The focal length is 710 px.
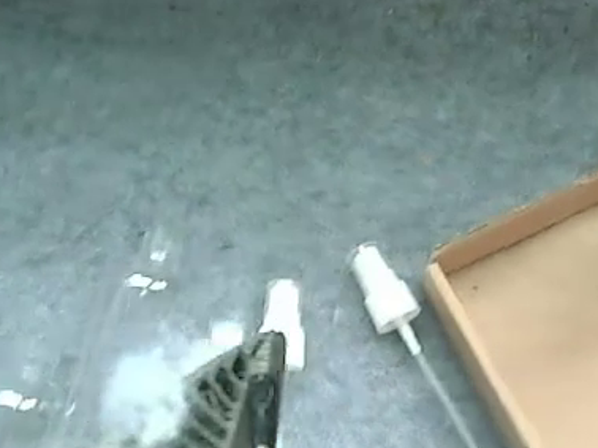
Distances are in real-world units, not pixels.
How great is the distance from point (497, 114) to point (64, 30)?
24.8cm

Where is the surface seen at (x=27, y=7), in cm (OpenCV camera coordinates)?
(-15.6, -12.5, 42.3)

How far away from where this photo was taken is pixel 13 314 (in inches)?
14.23

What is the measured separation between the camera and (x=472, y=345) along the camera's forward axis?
0.30m

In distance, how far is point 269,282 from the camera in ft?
1.17

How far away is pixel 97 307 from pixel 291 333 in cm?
10.0

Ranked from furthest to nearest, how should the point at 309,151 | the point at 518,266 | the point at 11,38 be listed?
the point at 11,38 > the point at 309,151 > the point at 518,266

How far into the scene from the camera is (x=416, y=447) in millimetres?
327

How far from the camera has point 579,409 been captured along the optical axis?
32.6 centimetres

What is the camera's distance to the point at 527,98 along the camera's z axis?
1.257 feet

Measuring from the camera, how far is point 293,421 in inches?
13.18

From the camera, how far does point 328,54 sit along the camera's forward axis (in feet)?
1.31

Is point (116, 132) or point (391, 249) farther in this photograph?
point (116, 132)

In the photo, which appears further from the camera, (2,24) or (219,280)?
(2,24)

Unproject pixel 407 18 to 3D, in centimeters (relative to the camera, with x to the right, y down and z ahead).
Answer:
(6.2, -11.8, 40.4)

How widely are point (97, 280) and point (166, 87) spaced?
113 millimetres

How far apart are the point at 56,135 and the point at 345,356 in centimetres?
19.6

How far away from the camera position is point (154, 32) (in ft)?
1.35

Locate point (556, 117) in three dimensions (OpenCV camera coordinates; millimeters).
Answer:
(139, -57, 378)

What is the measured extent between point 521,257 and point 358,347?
0.09 meters

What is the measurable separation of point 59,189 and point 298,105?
13.3cm

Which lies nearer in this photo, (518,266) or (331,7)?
(518,266)

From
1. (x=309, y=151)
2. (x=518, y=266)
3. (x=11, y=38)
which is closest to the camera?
(x=518, y=266)
